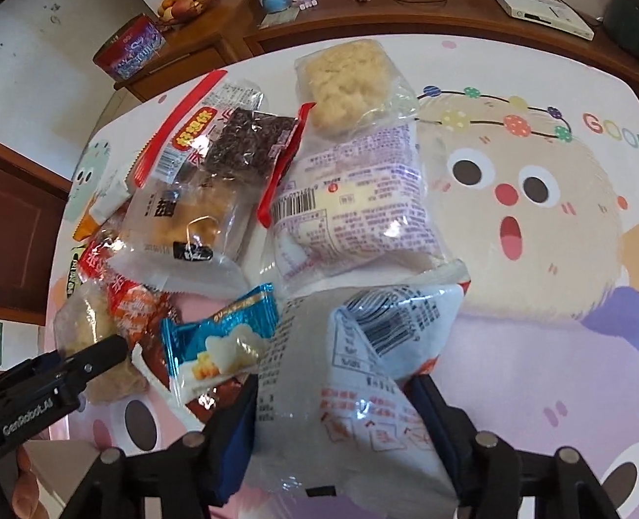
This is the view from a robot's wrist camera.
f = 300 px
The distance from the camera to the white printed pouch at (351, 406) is 7.4 cm.
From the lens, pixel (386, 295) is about 9.9 cm away.
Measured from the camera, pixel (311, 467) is 7.5 cm away.
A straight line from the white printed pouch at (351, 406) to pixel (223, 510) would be 15.9 cm long.
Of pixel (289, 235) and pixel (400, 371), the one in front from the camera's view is pixel (400, 371).
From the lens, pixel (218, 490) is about 5.6 cm away.
